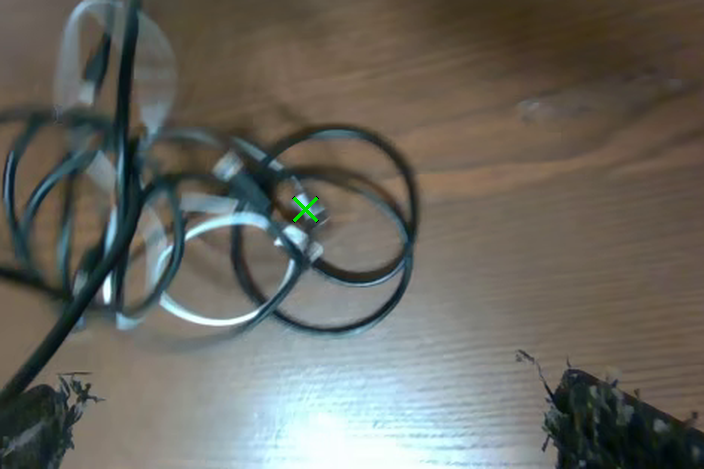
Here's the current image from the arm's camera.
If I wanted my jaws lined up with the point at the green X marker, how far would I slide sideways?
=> right 0.5 centimeters
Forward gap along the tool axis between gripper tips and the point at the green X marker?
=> 21.7 centimeters
